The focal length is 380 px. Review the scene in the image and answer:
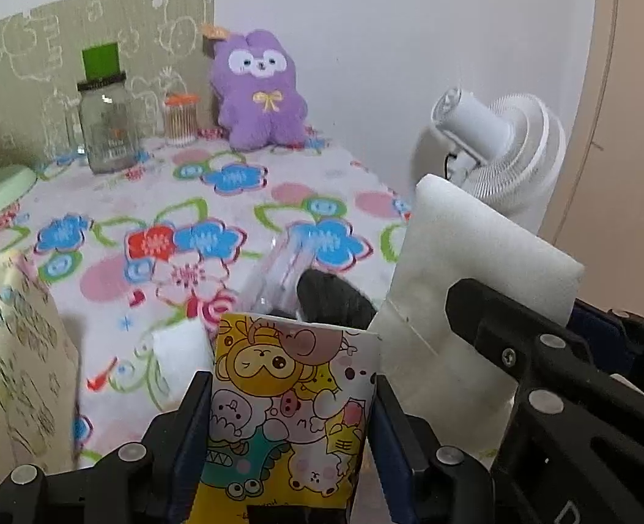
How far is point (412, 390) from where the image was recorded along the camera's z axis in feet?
0.458

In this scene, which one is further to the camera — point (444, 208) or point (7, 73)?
point (7, 73)

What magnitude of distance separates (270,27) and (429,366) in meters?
0.641

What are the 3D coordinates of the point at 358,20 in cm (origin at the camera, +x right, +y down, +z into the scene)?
(8.1, -46.4, 61.7)

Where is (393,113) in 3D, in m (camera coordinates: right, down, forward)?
(0.160, -0.323, 0.770)

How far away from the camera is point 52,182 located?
1.483ft

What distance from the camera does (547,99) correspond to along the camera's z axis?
0.908 meters

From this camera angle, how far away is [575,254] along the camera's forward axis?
1056 millimetres

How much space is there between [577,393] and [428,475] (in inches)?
1.44

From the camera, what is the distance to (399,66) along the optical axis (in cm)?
70.6

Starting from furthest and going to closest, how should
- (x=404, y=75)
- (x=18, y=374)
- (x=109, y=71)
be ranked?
(x=404, y=75), (x=109, y=71), (x=18, y=374)

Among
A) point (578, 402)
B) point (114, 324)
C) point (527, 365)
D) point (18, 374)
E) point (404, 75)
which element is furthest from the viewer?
point (404, 75)

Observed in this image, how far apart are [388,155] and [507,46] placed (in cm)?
45.2

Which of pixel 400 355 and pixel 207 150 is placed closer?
pixel 400 355

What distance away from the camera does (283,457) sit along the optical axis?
9.7cm

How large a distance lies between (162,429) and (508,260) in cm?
11.0

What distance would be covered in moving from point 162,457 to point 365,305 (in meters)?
0.165

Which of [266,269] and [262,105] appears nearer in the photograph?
[266,269]

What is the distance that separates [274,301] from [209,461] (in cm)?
16.7

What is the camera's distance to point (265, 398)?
0.102 metres

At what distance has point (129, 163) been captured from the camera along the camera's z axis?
1.584 ft

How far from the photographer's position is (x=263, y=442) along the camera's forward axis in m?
0.097

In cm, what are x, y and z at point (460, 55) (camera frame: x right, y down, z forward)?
(32.9, -47.7, 73.6)
